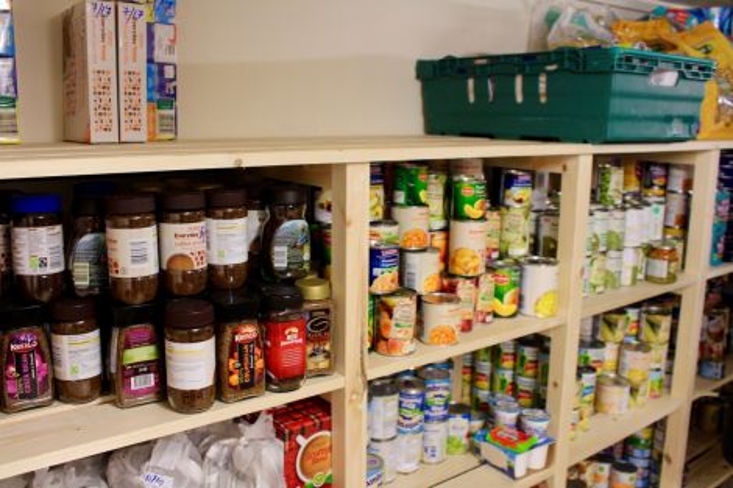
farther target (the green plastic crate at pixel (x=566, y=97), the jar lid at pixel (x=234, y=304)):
the green plastic crate
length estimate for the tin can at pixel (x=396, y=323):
0.4 feet
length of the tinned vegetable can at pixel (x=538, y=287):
0.4 feet
